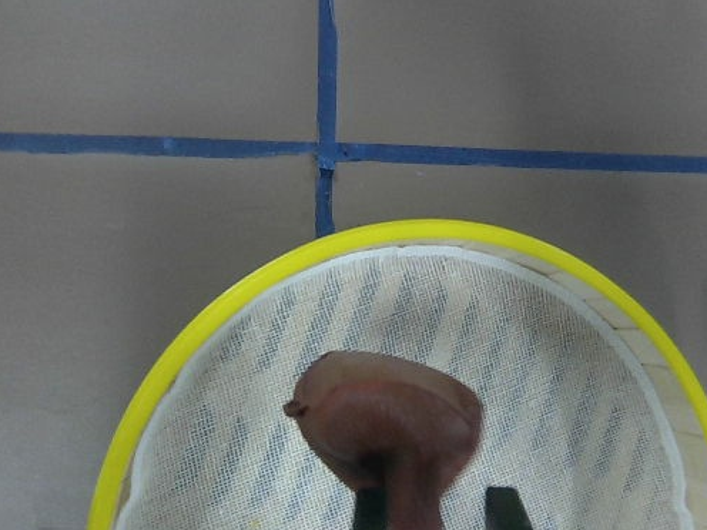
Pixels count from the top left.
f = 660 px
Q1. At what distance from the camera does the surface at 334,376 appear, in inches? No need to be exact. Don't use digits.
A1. six inches

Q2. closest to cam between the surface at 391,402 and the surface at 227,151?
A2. the surface at 391,402

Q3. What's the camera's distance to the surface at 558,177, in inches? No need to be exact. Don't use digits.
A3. fourteen inches

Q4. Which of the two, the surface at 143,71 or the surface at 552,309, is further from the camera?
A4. the surface at 143,71

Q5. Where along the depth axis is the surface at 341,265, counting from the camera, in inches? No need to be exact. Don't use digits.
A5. ten inches

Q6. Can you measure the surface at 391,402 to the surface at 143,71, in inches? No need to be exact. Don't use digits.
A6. ten inches

